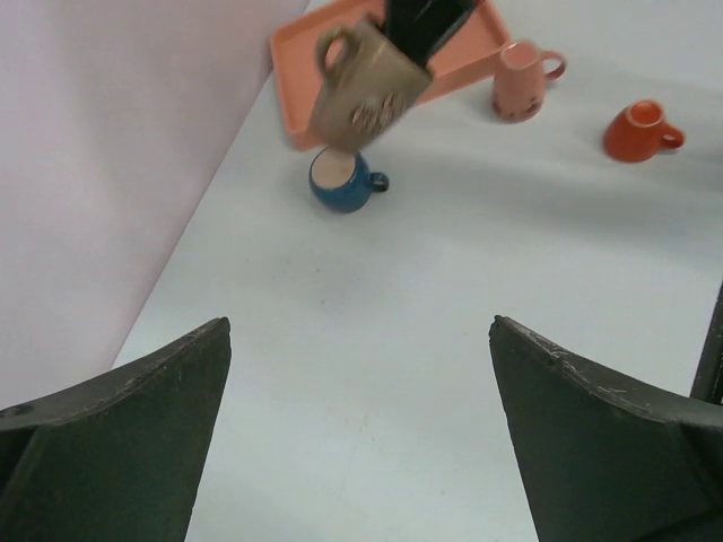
the surface at (520, 279) ↔ the surface at (382, 357) distance: 19.5 centimetres
camera-nearest of the surface at (356, 147) and the surface at (594, 512): The surface at (594, 512)
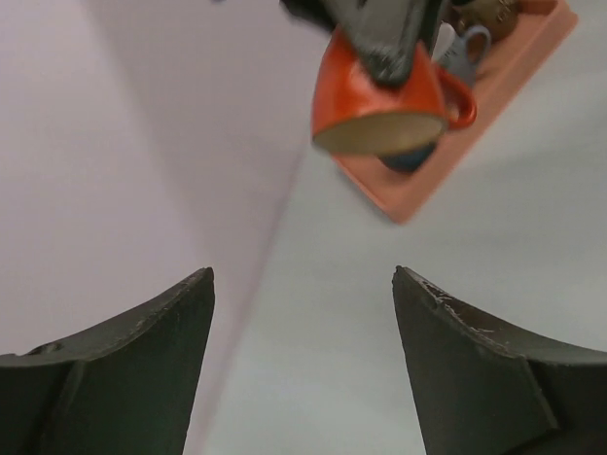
the surface at (59, 310) ↔ the surface at (199, 174) distance: 30.9 centimetres
camera-nearest of the surface at (590, 160) and the surface at (183, 60): The surface at (590, 160)
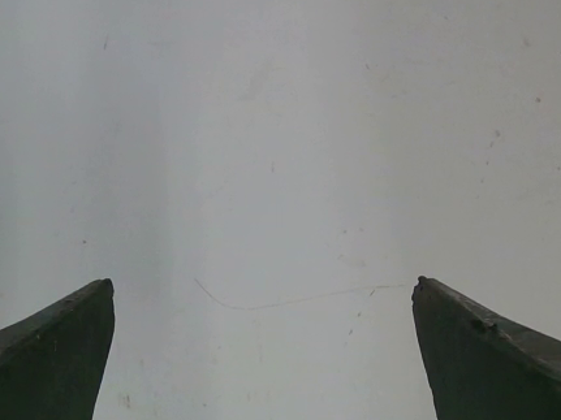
the surface at (495, 16) ↔ the surface at (319, 303) distance: 28.6 centimetres
